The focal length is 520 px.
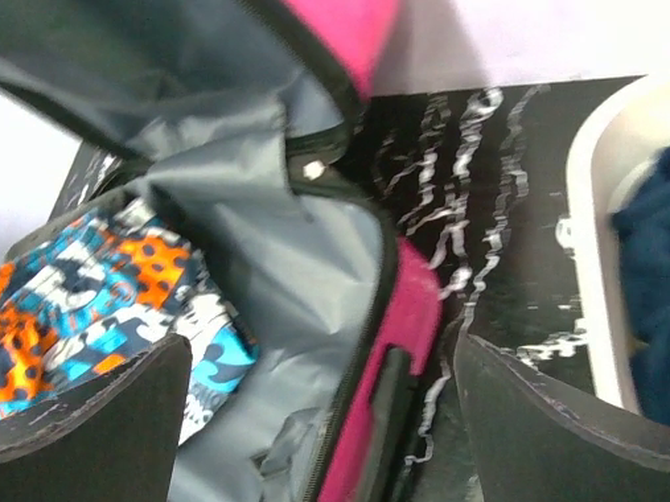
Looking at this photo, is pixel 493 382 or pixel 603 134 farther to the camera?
pixel 603 134

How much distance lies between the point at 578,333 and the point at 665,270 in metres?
0.082

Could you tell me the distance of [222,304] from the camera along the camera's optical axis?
493 millimetres

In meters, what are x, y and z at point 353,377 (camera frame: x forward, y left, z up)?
(0.326, -0.012, -0.080)

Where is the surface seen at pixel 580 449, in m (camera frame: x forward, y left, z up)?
(0.075, -0.036, -0.029)

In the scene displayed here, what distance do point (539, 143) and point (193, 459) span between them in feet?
1.390

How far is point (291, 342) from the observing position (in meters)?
0.472

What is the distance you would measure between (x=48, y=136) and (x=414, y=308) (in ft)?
2.666

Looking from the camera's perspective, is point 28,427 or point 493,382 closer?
point 28,427

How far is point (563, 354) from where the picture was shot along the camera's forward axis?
0.365 metres

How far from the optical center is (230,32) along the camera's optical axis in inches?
16.91

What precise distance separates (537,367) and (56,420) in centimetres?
35.3

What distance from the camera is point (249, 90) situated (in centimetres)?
42.9

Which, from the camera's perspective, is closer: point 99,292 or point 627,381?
point 627,381

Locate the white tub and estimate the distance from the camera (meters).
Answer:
(592, 275), 0.298 meters

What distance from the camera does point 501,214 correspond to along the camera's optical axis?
43.1 centimetres

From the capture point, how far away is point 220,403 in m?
0.491

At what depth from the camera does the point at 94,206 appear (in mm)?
505
